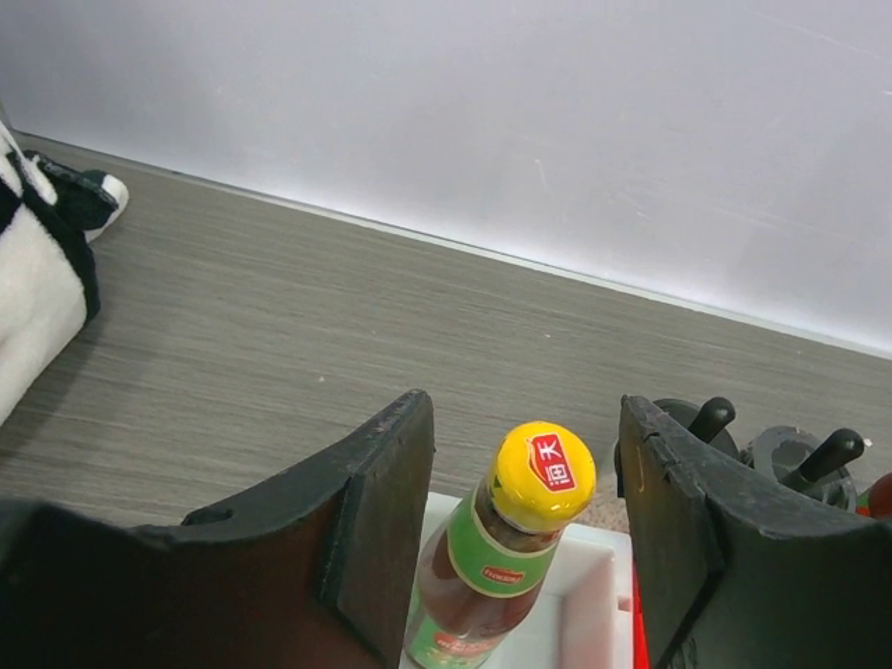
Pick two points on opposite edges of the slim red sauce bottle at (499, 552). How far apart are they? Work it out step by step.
True span ~ 4.1 cm
Edge pixels: (448, 518), (543, 582)
Span in the image = sqrt((543 - 448)**2 + (582 - 518)**2) = 115 px
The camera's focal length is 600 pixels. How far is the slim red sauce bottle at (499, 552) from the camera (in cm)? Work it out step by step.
Distance from the camera = focal length * true span / span in the image = 600 * 4.1 / 115 = 21.4 cm
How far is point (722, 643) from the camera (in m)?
0.069
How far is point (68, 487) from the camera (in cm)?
31.6
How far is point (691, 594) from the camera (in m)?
0.080
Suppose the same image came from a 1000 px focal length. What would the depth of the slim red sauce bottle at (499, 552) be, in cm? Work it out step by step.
Distance from the camera = focal length * true span / span in the image = 1000 * 4.1 / 115 = 35.7 cm
